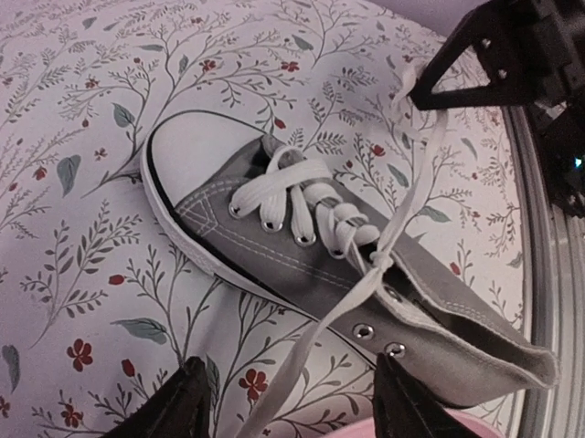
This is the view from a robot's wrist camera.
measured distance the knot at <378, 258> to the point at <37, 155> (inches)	9.4
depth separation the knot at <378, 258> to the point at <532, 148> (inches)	7.2
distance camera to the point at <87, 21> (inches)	10.3
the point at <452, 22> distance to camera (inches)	15.6
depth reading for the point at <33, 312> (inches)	5.2
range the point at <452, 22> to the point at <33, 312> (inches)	24.3
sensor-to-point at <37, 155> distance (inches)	7.0
